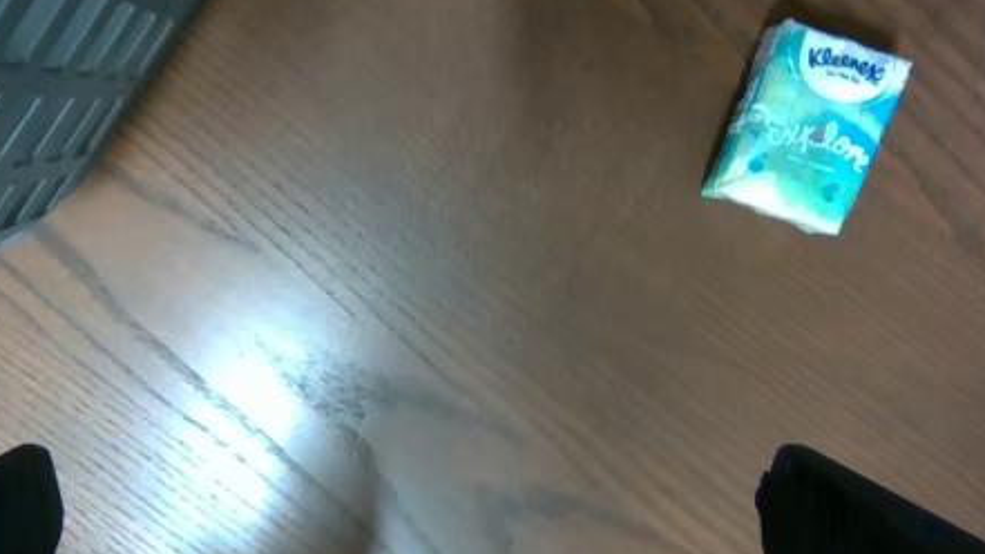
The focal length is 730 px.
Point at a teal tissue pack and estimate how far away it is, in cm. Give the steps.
Position in the image: (816, 108)
Edge pixels: (773, 215), (843, 39)
Span in the image = sqrt((843 - 773)^2 + (215 - 39)^2) = 189 px
Real span ≈ 7.3 cm
Depth = focal length * real span / span in the image = 730 * 7.3 / 189 = 28.2 cm
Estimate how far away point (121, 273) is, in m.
0.338
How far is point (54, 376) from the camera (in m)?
0.346
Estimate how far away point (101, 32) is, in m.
0.239
